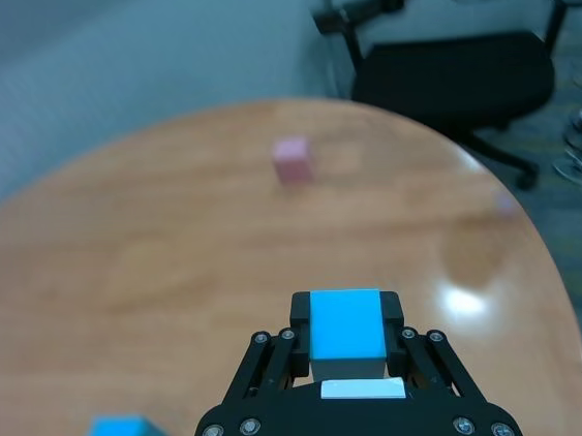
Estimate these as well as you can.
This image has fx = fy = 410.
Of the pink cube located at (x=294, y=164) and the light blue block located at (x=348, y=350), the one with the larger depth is the pink cube.
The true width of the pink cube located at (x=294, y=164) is 34 mm.
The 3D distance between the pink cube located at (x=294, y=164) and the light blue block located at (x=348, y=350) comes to 244 mm.
